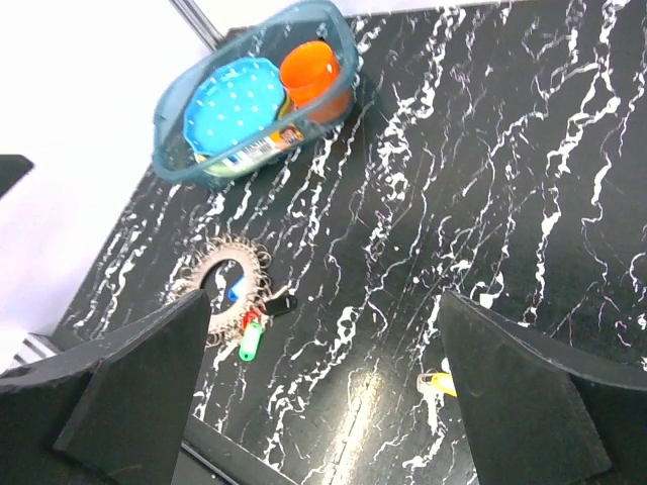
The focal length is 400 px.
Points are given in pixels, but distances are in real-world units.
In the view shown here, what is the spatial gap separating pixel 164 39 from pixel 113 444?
0.917m

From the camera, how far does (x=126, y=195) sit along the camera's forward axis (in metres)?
0.781

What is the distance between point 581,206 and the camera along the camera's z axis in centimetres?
41.6

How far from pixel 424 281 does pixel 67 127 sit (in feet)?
2.232

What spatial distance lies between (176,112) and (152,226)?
8.25 inches

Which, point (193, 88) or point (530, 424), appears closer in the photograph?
point (530, 424)

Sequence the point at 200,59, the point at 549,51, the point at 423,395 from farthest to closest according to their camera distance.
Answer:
the point at 200,59, the point at 549,51, the point at 423,395

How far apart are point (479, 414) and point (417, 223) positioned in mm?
393

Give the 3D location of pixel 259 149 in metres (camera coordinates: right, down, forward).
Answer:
(-0.102, -0.146, 0.591)

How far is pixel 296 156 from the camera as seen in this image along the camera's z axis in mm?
625

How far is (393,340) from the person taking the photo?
444 mm

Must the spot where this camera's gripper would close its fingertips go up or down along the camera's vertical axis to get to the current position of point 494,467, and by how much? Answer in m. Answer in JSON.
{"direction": "down", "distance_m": 0.037}

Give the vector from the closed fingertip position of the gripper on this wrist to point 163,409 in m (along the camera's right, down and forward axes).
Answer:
(-0.043, 0.025, -0.043)

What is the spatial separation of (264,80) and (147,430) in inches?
26.07

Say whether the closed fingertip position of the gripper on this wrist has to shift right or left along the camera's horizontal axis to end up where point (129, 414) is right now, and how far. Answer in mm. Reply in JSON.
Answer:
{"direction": "left", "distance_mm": 43}

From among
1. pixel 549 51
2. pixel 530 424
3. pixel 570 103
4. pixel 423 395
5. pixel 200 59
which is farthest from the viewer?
pixel 200 59

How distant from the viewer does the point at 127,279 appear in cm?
67.9

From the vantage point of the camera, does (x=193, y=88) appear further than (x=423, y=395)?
Yes

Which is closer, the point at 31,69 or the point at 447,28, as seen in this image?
the point at 447,28

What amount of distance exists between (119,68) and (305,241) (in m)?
0.541

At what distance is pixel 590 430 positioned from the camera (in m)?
0.063

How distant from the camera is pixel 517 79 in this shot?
1.681ft

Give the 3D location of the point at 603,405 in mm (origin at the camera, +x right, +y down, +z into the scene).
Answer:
(43, 25, 60)

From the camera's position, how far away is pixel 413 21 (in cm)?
63.7

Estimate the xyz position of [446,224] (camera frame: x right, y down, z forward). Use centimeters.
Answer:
(14.2, -2.6, 47.2)

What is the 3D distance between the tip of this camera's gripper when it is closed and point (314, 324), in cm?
35.3

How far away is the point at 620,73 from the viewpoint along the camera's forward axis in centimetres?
45.6
